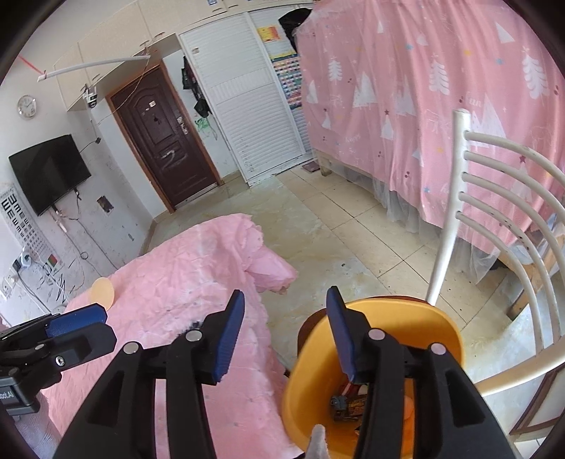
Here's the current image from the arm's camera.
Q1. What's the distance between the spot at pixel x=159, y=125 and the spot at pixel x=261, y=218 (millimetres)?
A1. 1987

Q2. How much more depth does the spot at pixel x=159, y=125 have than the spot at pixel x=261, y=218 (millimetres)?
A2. 371

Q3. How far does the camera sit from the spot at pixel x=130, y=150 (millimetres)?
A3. 2162

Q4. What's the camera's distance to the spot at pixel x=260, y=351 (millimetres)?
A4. 217

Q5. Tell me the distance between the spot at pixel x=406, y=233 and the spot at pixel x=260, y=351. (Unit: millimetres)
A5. 1212

